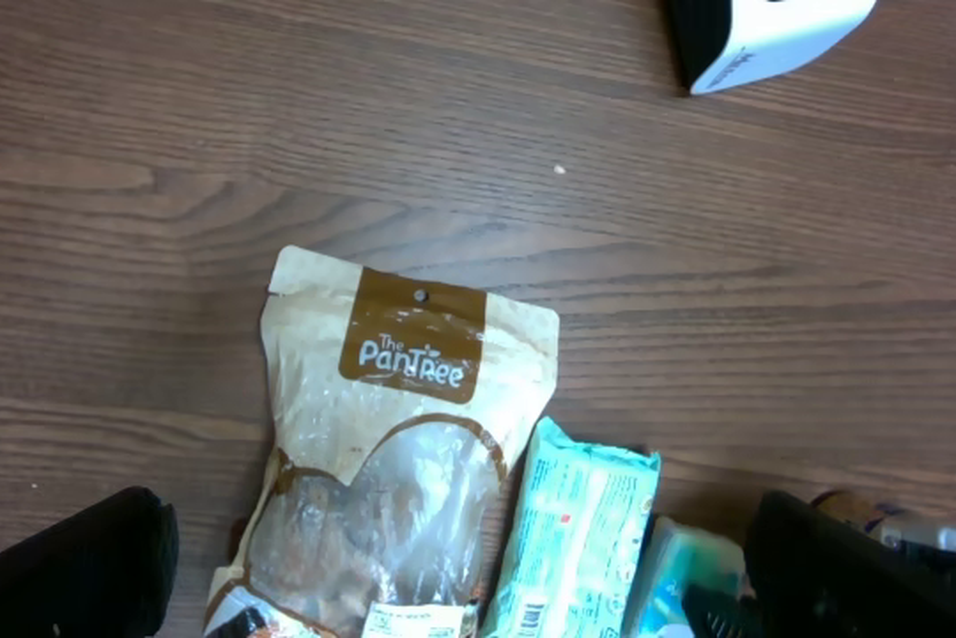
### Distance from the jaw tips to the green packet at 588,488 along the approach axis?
Roughly 16.3 cm

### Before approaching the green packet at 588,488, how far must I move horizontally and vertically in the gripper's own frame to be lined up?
Right 7.7 cm, down 14.1 cm

